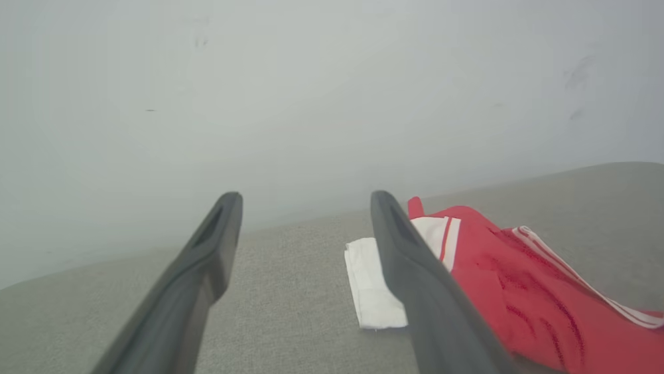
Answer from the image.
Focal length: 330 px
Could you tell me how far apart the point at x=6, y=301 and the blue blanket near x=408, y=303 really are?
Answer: No blue blanket in view
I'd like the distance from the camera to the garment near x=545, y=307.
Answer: 24.6 centimeters
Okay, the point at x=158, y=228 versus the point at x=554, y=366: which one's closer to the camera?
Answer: The point at x=554, y=366
